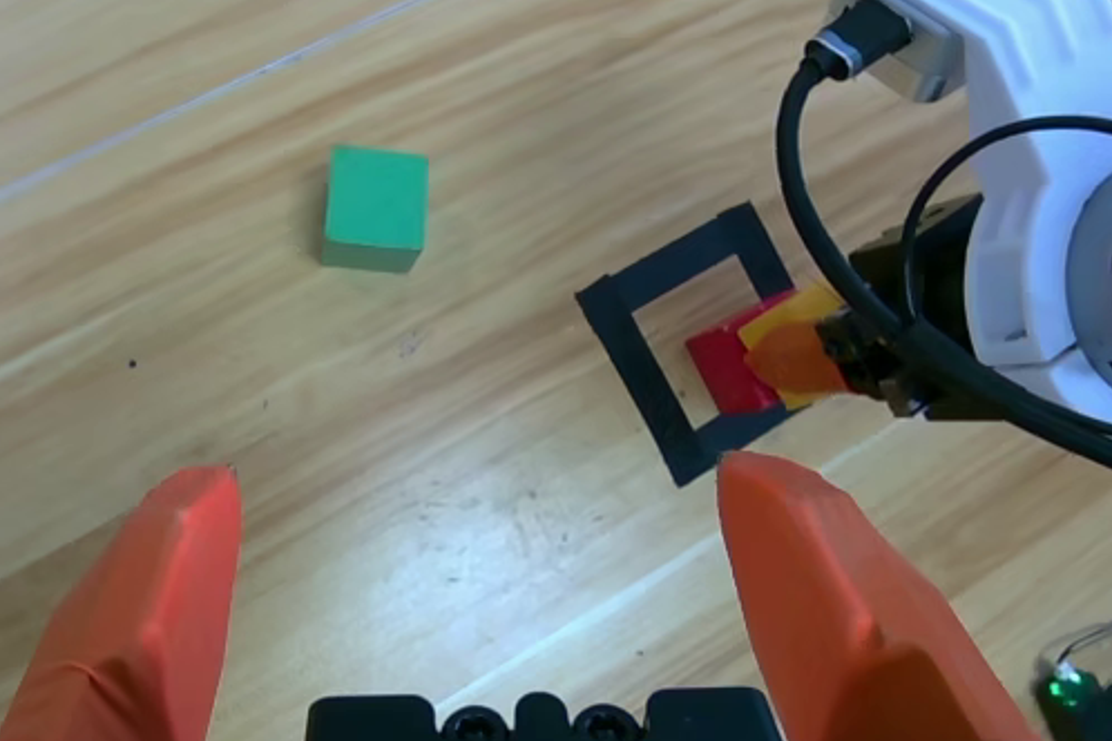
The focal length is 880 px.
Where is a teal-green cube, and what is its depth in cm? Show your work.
Pixel: (376, 213)
Endpoints: (328, 205), (424, 213)
Size in pixels = √((424 − 328)² + (213 − 205)²) = 96 px
Physical size ≈ 3.9 cm
Depth = focal length × physical size ÷ size in pixels = 880 × 3.9 ÷ 96 = 35.8 cm
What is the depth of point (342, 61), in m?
0.396
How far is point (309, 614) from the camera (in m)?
0.382
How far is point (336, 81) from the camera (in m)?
0.395
